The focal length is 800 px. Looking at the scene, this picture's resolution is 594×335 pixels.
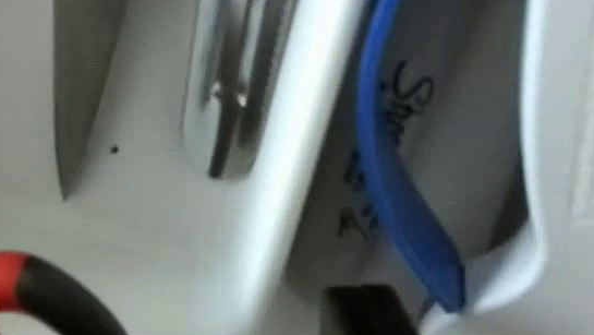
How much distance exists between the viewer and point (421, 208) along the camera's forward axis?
167 millimetres

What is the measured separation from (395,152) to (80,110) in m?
0.070

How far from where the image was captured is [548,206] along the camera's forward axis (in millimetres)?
157

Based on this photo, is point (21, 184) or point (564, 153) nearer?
point (564, 153)

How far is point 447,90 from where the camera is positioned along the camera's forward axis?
17.2 cm

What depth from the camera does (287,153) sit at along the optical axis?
15.6 centimetres

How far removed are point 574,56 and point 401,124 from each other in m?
0.042

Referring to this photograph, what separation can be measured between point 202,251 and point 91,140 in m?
0.037

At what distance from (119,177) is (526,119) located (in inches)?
3.58

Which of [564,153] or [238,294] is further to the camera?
[238,294]

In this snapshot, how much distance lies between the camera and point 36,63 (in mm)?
178

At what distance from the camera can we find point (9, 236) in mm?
188

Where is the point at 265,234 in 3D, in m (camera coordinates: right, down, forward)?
(-0.007, 0.014, 0.166)

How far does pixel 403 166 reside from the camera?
16.4cm

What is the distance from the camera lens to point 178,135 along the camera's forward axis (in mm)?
183

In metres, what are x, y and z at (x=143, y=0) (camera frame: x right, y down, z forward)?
(-0.032, -0.035, 0.169)

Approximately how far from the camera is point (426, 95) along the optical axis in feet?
0.562

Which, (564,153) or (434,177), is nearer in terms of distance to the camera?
(564,153)

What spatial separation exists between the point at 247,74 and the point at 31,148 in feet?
0.188

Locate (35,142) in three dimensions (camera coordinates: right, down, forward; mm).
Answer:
(-62, -6, 185)

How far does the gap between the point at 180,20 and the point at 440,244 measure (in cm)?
7.3
